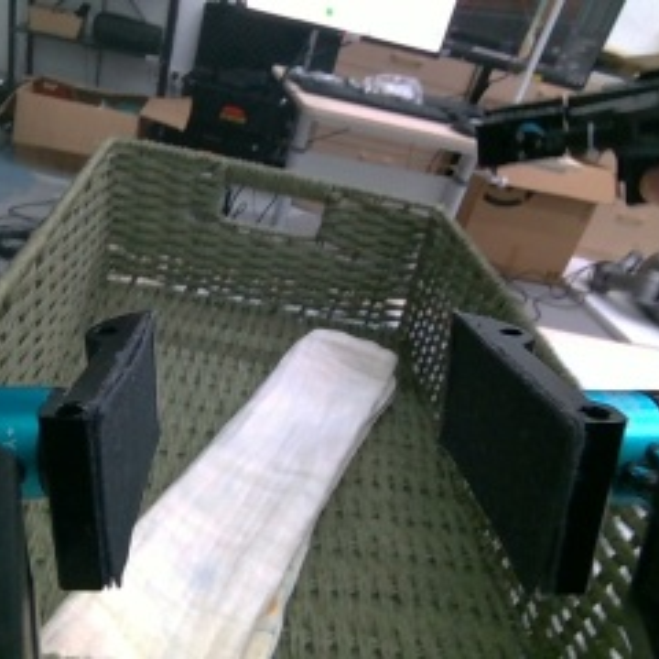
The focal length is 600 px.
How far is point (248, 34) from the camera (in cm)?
277.0
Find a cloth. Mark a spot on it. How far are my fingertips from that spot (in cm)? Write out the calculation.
Where the fingertips would meet: at (295, 369), depth ≈ 11.4 cm
Cloth: at (221, 534), depth ≈ 27.4 cm
Forward = object depth − fingertip depth = 27.4 − 11.4 = 16.0 cm
Right of the fingertips ≈ -2.1 cm
Down from the fingertips ≈ 8.7 cm
Distance = √(forward² + right² + down²) = √(16.0² + (-2.1)² + 8.7²) = 18.3 cm
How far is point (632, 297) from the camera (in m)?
2.488
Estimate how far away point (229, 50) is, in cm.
283.6
